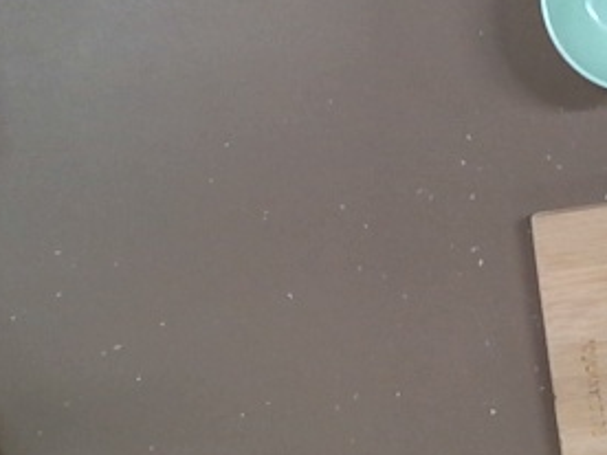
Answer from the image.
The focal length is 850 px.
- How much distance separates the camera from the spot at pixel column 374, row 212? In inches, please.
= 22.7
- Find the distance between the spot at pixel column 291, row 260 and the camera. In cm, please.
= 59.3
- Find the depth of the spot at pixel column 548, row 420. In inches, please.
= 22.8
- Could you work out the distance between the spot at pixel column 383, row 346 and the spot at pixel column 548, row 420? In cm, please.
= 12.6
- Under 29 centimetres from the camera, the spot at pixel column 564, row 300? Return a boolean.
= false
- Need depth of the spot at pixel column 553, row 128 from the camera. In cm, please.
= 54.4
